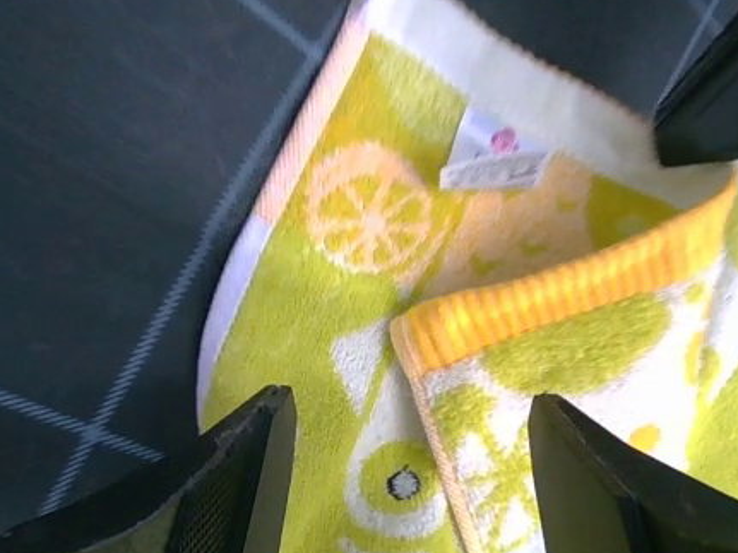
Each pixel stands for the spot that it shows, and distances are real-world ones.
From pixel (345, 363) to pixel (245, 117) it is 0.070m.
Pixel (345, 363) is at a depth of 0.189m.
The scene depth at pixel (641, 237) is 0.176m.
